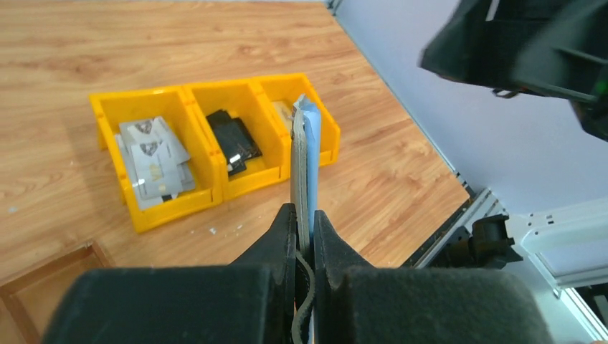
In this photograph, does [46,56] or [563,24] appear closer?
[563,24]

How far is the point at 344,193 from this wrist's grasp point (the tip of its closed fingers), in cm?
46.8

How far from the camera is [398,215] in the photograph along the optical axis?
652 millimetres

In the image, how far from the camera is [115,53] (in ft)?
1.71

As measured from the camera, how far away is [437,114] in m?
0.89

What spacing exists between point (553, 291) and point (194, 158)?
92.1cm

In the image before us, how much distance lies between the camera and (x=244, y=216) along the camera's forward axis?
0.49 meters

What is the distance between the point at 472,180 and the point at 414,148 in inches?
9.40

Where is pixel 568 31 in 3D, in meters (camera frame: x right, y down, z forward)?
(0.146, -0.081, 0.172)

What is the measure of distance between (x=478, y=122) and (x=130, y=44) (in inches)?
32.44

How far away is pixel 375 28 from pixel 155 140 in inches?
29.38

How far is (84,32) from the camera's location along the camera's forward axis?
51.1 cm

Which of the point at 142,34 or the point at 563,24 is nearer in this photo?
the point at 563,24

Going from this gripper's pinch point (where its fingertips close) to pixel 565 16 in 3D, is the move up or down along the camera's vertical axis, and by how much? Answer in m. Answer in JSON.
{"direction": "up", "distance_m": 0.107}

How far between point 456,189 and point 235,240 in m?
0.59

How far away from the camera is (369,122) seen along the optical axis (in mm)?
756

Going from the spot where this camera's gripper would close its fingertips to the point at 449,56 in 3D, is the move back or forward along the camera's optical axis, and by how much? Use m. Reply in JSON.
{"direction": "forward", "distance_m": 0.068}

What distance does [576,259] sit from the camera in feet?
2.52

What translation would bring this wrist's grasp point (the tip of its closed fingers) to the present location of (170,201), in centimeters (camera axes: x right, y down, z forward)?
(-18.2, 1.6, 25.5)

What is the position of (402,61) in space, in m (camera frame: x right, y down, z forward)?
(0.274, -0.334, 0.908)

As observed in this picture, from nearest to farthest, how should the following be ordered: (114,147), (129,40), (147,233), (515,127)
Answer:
1. (114,147)
2. (147,233)
3. (129,40)
4. (515,127)

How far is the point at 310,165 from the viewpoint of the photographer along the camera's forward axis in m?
0.10

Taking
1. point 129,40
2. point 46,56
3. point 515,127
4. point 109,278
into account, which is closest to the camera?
point 109,278

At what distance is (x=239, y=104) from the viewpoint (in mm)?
553

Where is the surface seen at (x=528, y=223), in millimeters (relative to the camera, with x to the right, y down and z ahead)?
(371, 82, 518)

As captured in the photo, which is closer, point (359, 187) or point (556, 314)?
point (359, 187)

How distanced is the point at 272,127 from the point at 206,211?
16.6cm
